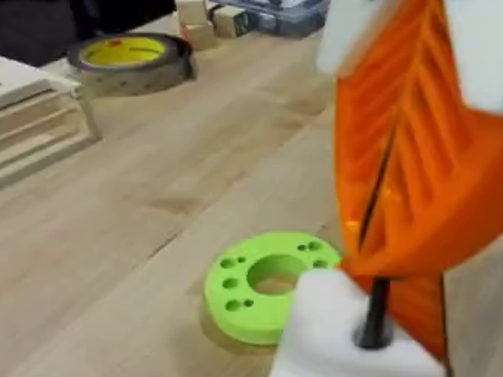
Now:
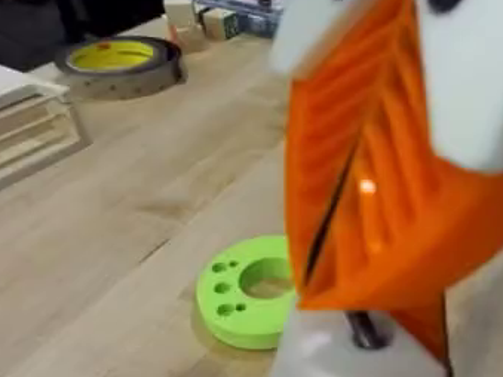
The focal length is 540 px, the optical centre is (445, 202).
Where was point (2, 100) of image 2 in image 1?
[14, 94]
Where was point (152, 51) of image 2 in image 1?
[163, 47]
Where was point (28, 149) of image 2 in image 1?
[40, 143]
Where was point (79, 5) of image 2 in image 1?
[90, 1]
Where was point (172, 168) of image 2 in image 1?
[182, 164]
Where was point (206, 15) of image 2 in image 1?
[217, 13]
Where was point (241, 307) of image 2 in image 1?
[248, 303]
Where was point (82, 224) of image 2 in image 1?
[92, 219]
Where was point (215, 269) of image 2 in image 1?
[224, 264]
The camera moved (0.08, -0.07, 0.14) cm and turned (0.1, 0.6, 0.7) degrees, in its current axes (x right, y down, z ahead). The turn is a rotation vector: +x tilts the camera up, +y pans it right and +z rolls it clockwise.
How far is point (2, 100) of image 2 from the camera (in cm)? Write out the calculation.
Match in image 1: (14, 94)
Lens distortion: small
Without the rotation = (14, 94) rotated by (-0.1, -0.6, -0.7) degrees = (4, 99)
Disparity in x = 4 - 2 = 2 px, too small to triangulate
Depth ≈ 44.0 cm
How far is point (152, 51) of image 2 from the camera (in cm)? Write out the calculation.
Match in image 1: (163, 47)
Lens distortion: small
Without the rotation = (163, 47) rotated by (-0.1, -0.6, -0.7) degrees = (154, 51)
Disparity in x = 154 - 152 = 2 px, too small to triangulate
Depth ≈ 59.5 cm
